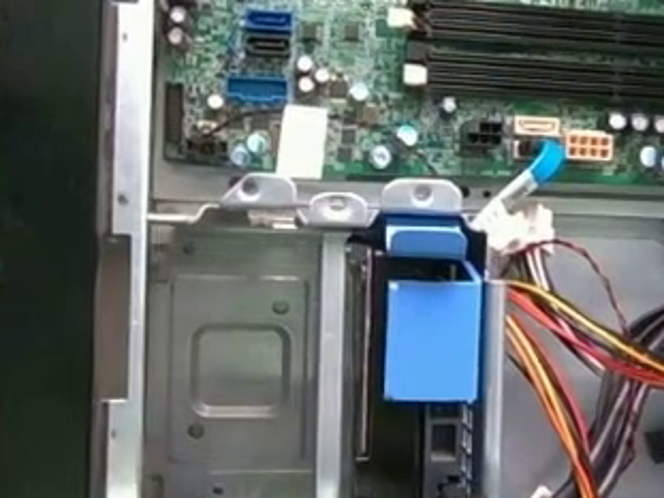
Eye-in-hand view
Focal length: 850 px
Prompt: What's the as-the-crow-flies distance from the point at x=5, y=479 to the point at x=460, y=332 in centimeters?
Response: 9.2 centimetres

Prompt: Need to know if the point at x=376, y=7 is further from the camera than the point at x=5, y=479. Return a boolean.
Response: true

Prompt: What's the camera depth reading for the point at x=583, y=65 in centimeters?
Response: 31.6 centimetres

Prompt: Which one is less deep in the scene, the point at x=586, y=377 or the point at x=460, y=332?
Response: the point at x=460, y=332

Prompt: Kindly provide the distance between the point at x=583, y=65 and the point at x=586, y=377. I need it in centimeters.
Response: 12.3 centimetres

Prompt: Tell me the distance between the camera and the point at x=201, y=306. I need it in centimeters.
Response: 33.4 centimetres

